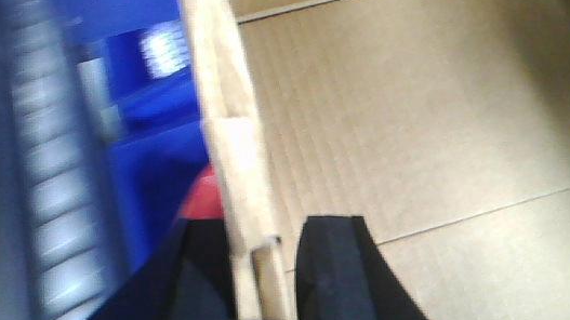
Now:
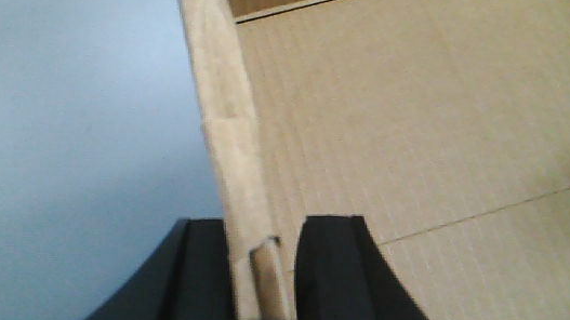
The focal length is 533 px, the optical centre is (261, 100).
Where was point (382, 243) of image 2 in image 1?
[381, 243]
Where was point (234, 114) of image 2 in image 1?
moved
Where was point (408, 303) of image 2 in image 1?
on the gripper
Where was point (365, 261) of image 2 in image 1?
on the gripper
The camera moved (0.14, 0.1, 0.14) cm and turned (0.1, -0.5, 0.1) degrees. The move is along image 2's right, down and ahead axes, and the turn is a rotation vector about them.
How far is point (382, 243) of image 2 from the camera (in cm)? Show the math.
In image 1: (381, 243)
Lens distortion: small
Without the rotation = (381, 243) rotated by (-0.1, 0.5, -0.1) degrees = (386, 244)
Shift in x = 386 − 382 = 4 px, too small to triangulate
Depth ≈ 27.3 cm
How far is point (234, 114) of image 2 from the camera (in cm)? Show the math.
In image 1: it moved, so can't triangulate
Depth ≈ 9.7 cm
